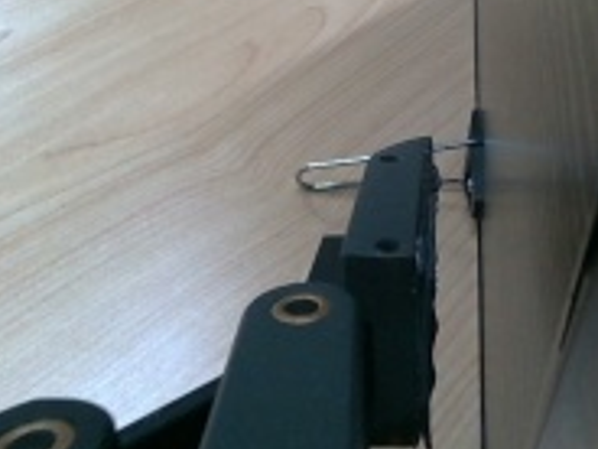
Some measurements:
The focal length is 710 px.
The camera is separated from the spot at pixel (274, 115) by 11.8 in.
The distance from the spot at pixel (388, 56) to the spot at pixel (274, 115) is 2.6 in.
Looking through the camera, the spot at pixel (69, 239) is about 10.3 in away.
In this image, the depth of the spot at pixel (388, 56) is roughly 12.8 in.
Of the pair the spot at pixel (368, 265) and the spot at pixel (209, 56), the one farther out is the spot at pixel (209, 56).
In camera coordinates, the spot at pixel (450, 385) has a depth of 9.8 in.
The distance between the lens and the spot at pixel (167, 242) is 10.4 in.
